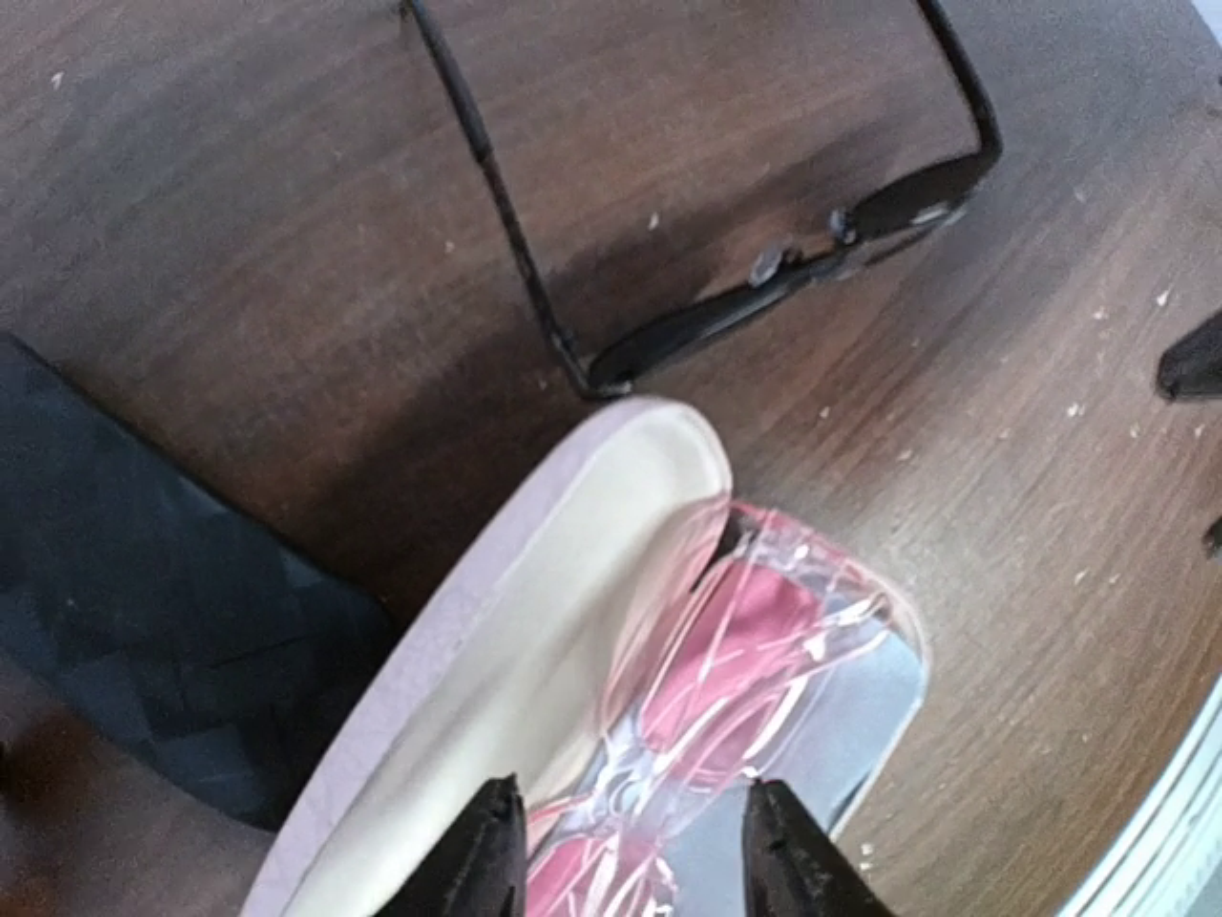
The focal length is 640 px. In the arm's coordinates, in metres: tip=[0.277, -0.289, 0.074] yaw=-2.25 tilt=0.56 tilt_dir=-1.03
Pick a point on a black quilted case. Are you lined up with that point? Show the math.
Black quilted case: at (134, 612)
Going straight down, the gripper lands at: (589, 728)
Error right in the image ≈ -0.096 m
Error up in the image ≈ 0.027 m
Image right, in the arm's axes = (cos(yaw), sin(yaw)) = (cos(-2.25), sin(-2.25)) = (-0.628, -0.778)
Image up, in the arm's axes = (-sin(yaw), cos(yaw)) = (0.778, -0.628)
Move = error right · image right + error up · image up = -0.096 · (-0.628, -0.778) + 0.027 · (0.778, -0.628) = (0.081, 0.058) m
Goal = tip + move = (0.277, -0.289) + (0.081, 0.058) = (0.358, -0.231) m
Length of the move = √(0.081² + 0.058²) = 0.100 m
Lined up (within 0.02 m)? 0.100 ≥ 0.02, so no
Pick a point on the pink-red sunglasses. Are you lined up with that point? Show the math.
Pink-red sunglasses: at (755, 640)
Going straight down, the gripper lands at: (589, 728)
Error right in the image ≈ 0.036 m
Error up in the image ≈ 0.021 m
Image right, in the arm's axes = (cos(yaw), sin(yaw)) = (cos(-2.25), sin(-2.25)) = (-0.628, -0.778)
Image up, in the arm's axes = (-sin(yaw), cos(yaw)) = (0.778, -0.628)
Move = error right · image right + error up · image up = 0.036 · (-0.628, -0.778) + 0.021 · (0.778, -0.628) = (-0.006, -0.041) m
Goal = tip + move = (0.277, -0.289) + (-0.006, -0.041) = (0.271, -0.330) m
Length of the move = √((-0.006)² + (-0.041)²) = 0.041 m
Lined up (within 0.02 m)? 0.041 ≥ 0.02, so no
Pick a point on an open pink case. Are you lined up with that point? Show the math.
Open pink case: at (556, 633)
Going straight down, the gripper lands at: (589, 728)
Error right in the image ≈ -0.009 m
Error up in the image ≈ 0.025 m
Image right, in the arm's axes = (cos(yaw), sin(yaw)) = (cos(-2.25), sin(-2.25)) = (-0.628, -0.778)
Image up, in the arm's axes = (-sin(yaw), cos(yaw)) = (0.778, -0.628)
Move = error right · image right + error up · image up = -0.009 · (-0.628, -0.778) + 0.025 · (0.778, -0.628) = (0.025, -0.009) m
Goal = tip + move = (0.277, -0.289) + (0.025, -0.009) = (0.302, -0.298) m
Length of the move = √(0.025² + (-0.009)²) = 0.027 m
Lined up (within 0.02 m)? 0.027 ≥ 0.02, so no
